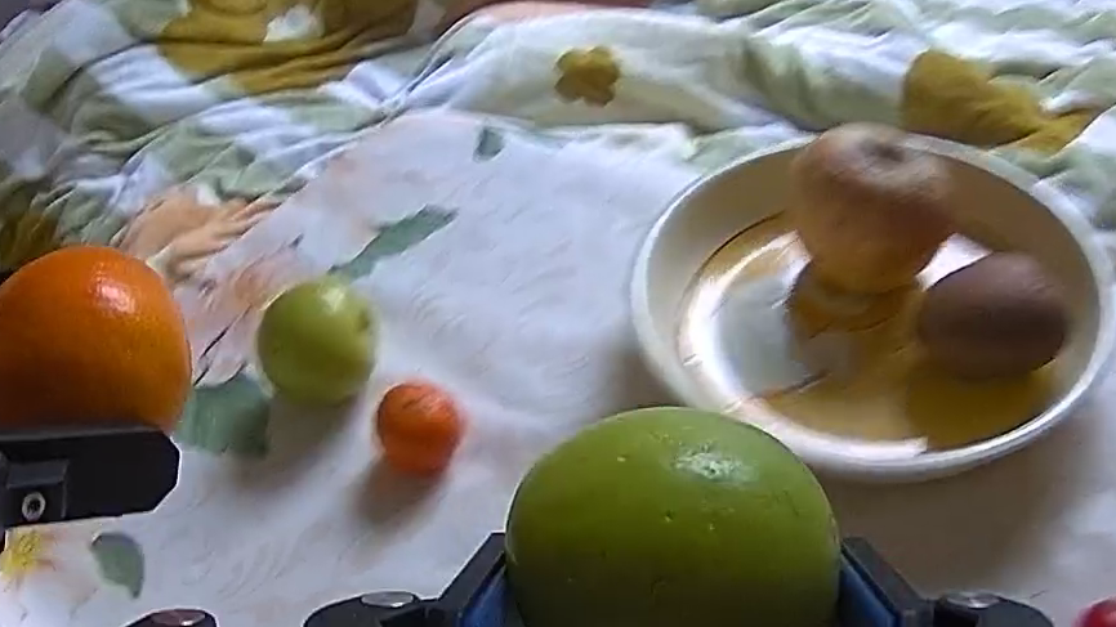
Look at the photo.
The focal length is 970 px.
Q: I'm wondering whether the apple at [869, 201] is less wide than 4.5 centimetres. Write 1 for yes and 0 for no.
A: 0
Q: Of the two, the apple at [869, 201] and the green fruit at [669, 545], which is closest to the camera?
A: green fruit
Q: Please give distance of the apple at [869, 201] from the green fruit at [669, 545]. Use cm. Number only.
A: 27.5
